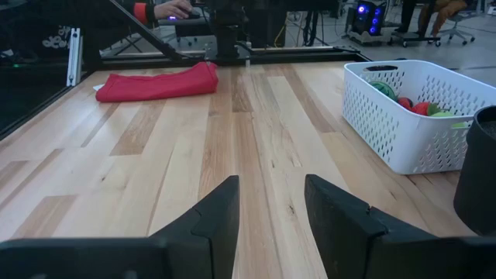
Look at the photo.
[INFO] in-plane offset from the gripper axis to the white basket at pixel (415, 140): 0.18 m right; 0.04 m down
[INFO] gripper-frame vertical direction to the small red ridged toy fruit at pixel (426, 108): down
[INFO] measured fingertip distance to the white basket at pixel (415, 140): 0.25 m
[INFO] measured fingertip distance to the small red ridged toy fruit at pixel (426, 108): 0.38 m
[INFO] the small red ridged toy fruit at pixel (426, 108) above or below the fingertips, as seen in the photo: above
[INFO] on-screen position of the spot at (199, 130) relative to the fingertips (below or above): above
